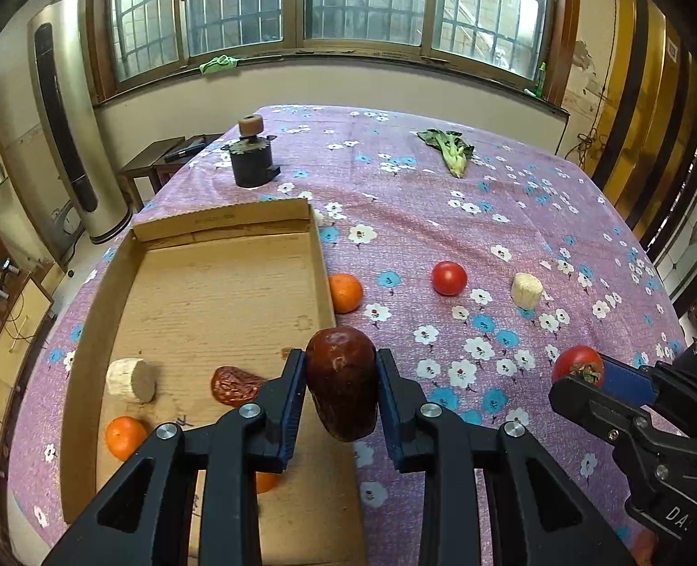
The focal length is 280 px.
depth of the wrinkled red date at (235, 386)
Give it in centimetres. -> about 15.6 cm
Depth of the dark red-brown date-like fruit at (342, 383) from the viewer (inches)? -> about 3.9 in
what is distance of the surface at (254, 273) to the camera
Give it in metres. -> about 0.247 m
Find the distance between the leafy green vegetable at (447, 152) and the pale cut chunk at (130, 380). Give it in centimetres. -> about 50.6 cm
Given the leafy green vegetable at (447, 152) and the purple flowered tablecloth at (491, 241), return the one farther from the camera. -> the leafy green vegetable
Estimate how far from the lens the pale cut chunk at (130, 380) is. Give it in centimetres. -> about 13.9 cm
